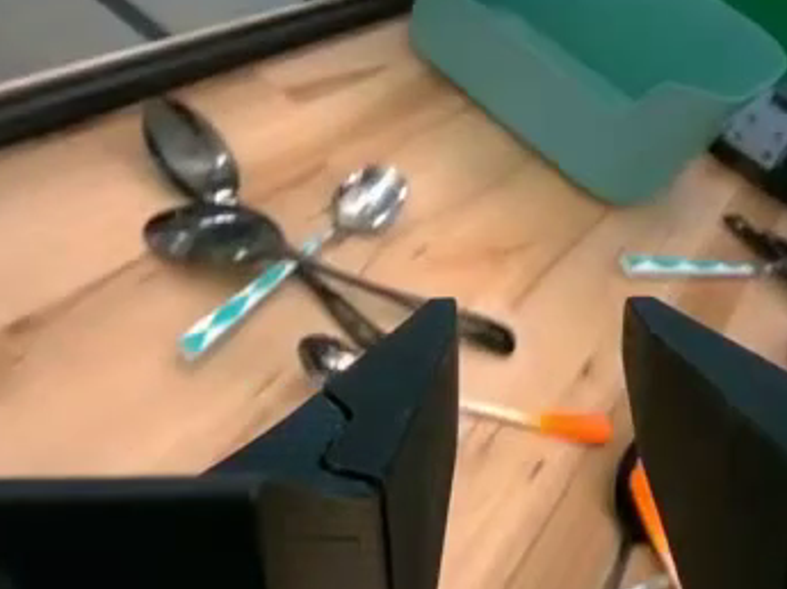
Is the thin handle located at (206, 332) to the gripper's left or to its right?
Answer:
Left
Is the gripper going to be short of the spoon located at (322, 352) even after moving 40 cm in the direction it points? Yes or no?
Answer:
No
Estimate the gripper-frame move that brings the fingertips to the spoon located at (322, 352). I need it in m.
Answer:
0.081 m left, 0.126 m down, 0.202 m forward
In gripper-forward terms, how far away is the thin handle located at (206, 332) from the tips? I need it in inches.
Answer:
Approx. 7.8 in
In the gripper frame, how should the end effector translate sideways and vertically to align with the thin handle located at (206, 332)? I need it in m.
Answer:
0.133 m left, 0.113 m down
